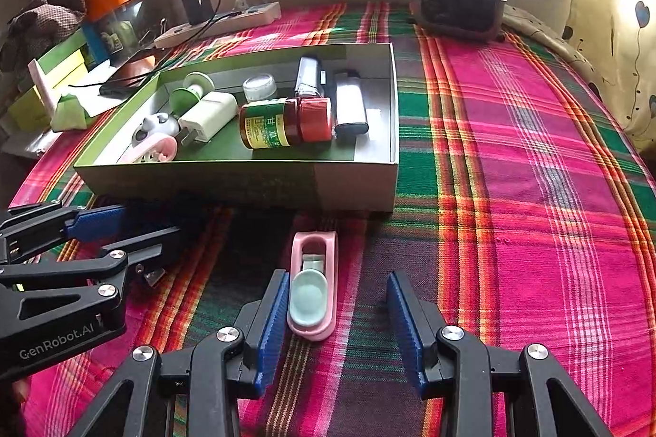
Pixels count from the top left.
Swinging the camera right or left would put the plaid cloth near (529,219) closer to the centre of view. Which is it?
Right

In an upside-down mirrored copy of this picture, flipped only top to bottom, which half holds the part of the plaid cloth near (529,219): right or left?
Right

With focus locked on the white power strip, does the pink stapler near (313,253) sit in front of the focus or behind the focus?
In front of the focus

